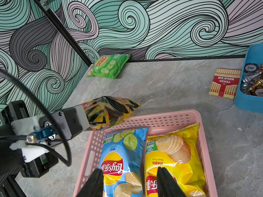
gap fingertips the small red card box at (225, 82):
0.44 meters
